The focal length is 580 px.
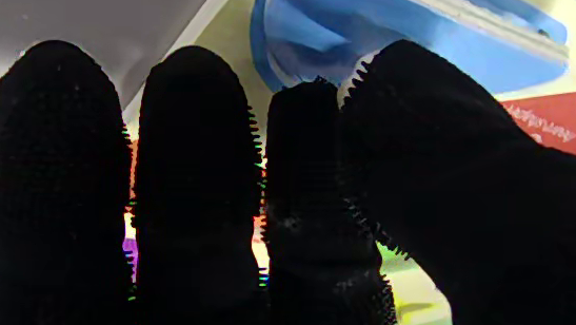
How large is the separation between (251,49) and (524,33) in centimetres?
4.9

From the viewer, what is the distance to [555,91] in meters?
0.129

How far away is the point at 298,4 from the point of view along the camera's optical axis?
9.8cm

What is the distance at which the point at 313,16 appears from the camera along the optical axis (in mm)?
100

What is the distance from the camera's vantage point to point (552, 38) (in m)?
0.115

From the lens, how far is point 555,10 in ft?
0.359

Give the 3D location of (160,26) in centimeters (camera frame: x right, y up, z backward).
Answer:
(-2.3, 2.5, -10.3)

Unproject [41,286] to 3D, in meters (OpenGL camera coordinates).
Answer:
(-0.038, -0.019, -0.083)

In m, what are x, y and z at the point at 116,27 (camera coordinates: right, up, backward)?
(-0.031, 0.024, -0.102)

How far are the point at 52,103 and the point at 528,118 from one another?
0.103 m

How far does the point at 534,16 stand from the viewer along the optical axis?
11.0 centimetres

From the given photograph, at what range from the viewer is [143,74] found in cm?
11.4

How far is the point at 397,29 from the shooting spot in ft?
0.343

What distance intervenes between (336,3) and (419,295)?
0.563 ft

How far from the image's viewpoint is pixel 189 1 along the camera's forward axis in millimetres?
98

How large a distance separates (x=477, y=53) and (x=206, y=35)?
50 millimetres

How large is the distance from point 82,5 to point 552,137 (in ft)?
0.360
